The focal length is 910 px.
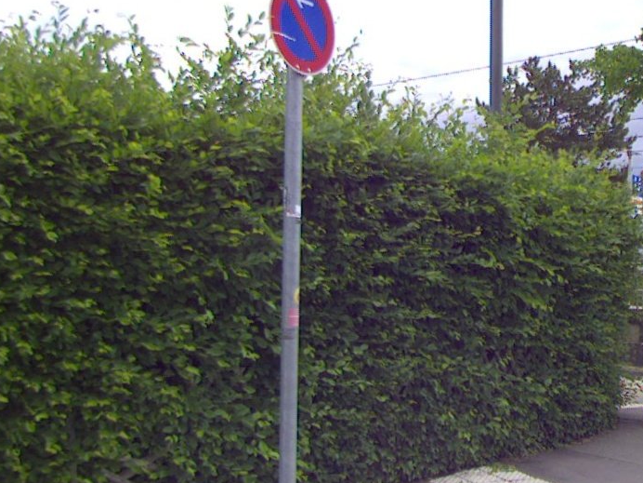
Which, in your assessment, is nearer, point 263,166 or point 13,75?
point 13,75

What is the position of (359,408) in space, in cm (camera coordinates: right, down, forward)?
(27, 112, 639)

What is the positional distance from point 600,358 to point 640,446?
3.60 ft

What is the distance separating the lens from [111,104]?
17.9 ft

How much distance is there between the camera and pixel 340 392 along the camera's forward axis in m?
6.37

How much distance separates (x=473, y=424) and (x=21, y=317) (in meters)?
3.84

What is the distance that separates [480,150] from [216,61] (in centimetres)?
300

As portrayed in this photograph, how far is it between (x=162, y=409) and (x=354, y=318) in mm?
1708

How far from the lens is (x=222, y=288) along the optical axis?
575cm

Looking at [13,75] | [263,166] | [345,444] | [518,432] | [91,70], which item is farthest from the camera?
[518,432]

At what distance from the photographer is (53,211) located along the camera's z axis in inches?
205

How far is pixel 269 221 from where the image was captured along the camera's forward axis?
19.6 ft

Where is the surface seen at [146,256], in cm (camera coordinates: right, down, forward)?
(-99, 9, 546)

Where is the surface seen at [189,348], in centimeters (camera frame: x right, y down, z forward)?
(-77, 62, 558)

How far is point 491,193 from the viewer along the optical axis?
23.8 feet

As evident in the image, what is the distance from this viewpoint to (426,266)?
699cm

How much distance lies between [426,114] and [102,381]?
3.13 metres

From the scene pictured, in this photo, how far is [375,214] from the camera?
6.60 meters

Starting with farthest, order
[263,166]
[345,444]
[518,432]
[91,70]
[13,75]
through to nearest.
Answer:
[518,432] → [345,444] → [263,166] → [91,70] → [13,75]

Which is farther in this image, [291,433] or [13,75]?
[291,433]

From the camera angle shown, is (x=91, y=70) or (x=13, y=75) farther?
(x=91, y=70)

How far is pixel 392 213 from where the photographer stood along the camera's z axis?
22.0 feet

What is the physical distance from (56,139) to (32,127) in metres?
0.17
